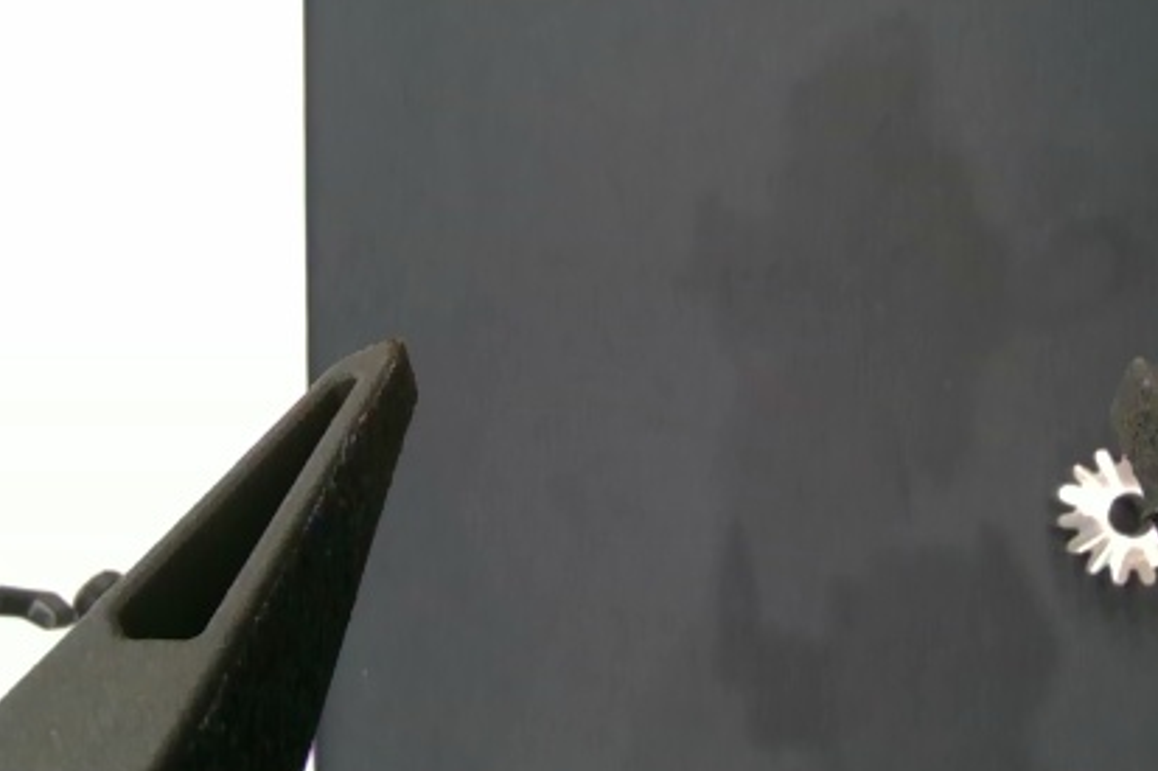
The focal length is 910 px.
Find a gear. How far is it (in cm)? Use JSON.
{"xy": [1128, 553], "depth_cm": 32.9}
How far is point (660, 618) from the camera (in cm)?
39.3
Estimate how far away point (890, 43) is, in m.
0.40
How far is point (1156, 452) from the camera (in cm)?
11.6
